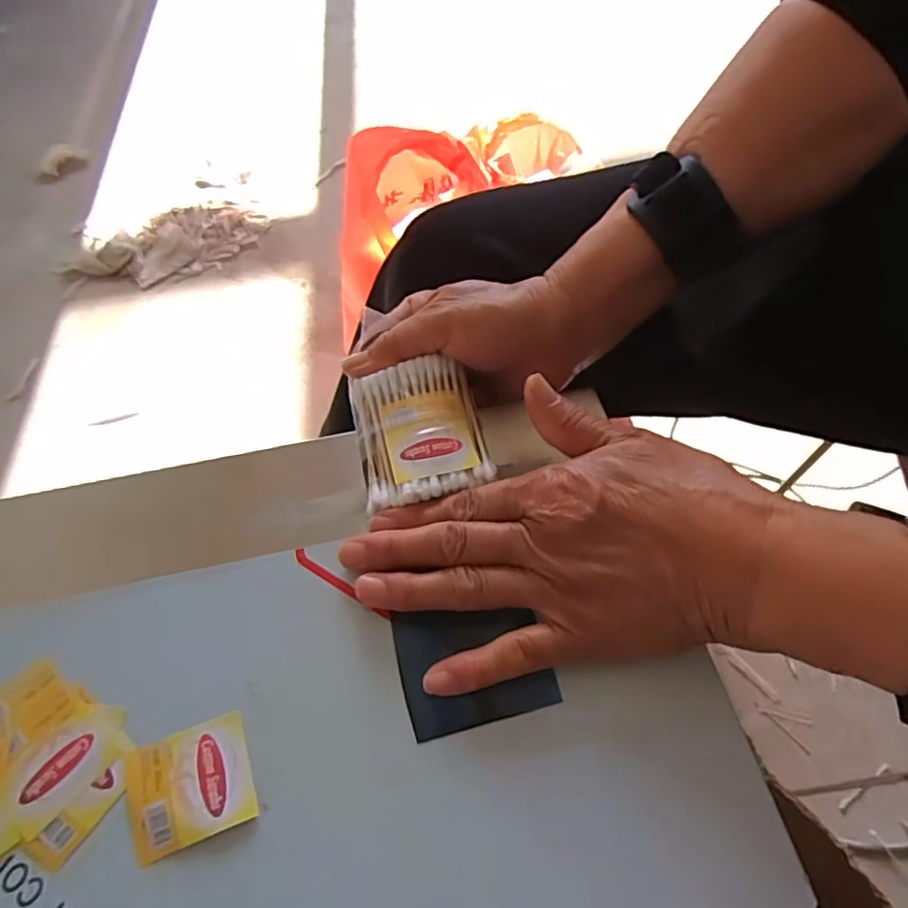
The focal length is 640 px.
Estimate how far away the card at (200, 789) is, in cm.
23.6
